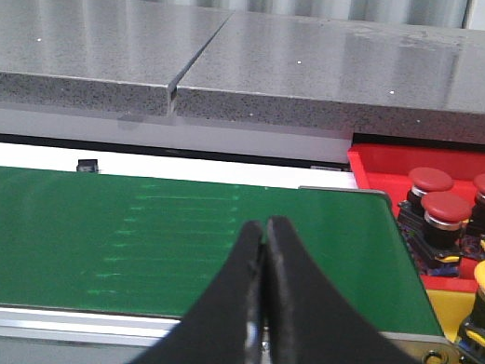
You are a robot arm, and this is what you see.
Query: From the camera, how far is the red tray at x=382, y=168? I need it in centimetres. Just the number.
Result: 56.4
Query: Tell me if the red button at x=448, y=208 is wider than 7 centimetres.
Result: no
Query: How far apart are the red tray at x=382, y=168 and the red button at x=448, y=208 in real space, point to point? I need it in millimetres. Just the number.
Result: 203
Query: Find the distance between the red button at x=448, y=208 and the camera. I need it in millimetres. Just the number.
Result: 361
